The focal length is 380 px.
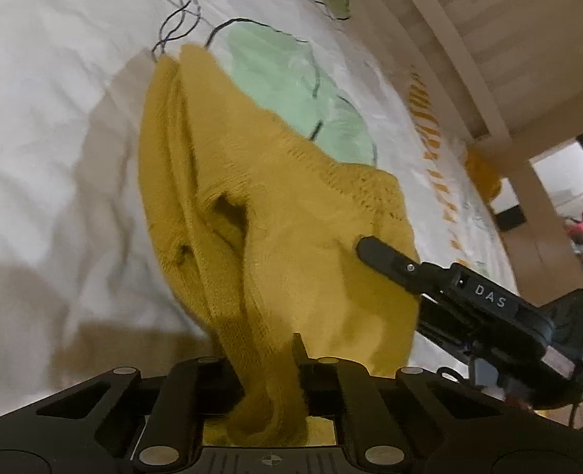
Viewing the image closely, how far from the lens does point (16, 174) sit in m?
0.116

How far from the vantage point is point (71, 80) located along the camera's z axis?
15.5cm

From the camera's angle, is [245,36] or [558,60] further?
[558,60]

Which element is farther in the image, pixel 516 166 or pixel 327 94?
pixel 516 166

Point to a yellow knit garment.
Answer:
[290,220]

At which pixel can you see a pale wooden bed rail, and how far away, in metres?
(455, 41), 0.957 metres

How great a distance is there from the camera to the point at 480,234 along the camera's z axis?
821 mm

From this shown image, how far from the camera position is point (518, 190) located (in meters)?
1.130

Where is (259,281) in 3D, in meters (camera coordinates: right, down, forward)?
(-0.012, 0.016, 0.139)

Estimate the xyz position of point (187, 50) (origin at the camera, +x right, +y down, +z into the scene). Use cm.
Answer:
(-5.1, -9.5, 17.2)

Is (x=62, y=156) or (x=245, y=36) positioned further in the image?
(x=245, y=36)

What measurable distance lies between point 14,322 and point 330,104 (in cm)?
39.0

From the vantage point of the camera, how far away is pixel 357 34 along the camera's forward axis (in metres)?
0.718

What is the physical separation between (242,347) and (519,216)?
123.3 cm

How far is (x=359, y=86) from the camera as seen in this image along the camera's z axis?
0.547m

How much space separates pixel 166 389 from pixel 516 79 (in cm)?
139.1

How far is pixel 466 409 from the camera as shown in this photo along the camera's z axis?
78 mm

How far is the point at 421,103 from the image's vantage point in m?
0.866

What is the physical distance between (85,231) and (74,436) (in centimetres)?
9.4
